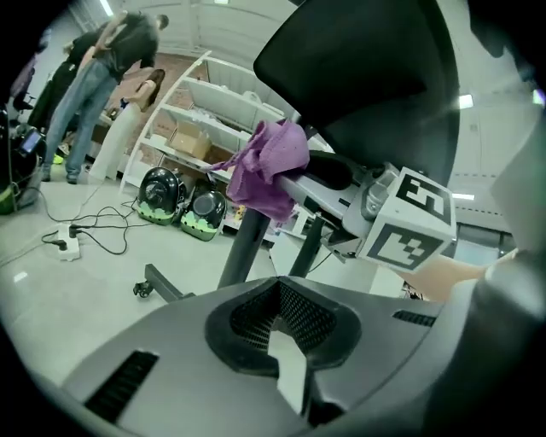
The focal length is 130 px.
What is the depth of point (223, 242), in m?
1.101
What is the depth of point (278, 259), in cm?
104.2
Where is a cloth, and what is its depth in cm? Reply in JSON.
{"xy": [277, 148], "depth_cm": 10.9}
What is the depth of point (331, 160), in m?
0.151
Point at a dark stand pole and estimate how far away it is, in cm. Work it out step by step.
Location: (251, 232)
Edges: (232, 246), (254, 255)
Span in pixels = sqrt((254 - 232)^2 + (255 - 246)^2) = 24 px
Real span: about 4.3 cm
Distance from the camera = focal length * real span / span in pixels = 130 * 4.3 / 24 = 23.3 cm
